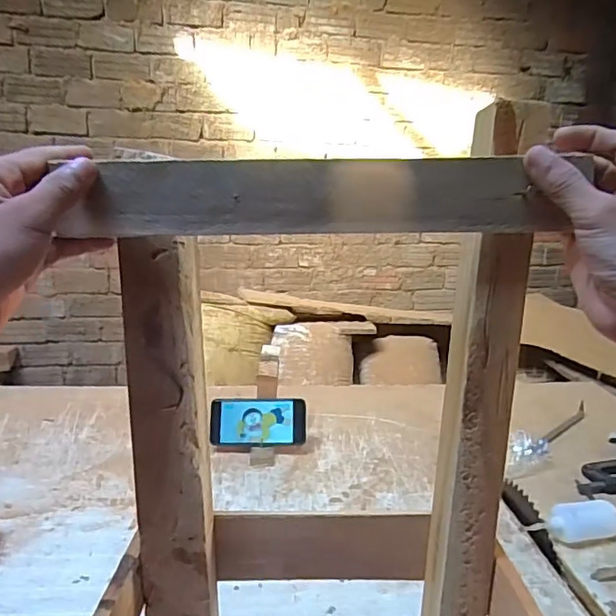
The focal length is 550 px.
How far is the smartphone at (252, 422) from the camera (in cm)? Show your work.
Opposite edges: (209, 422), (306, 422)
Physical size across the view ≈ 16.7 cm
Size in the image = 306 − 209 = 97 px
Depth = focal length × physical size ÷ size in the image = 550 × 16.7 ÷ 97 = 94.7 cm
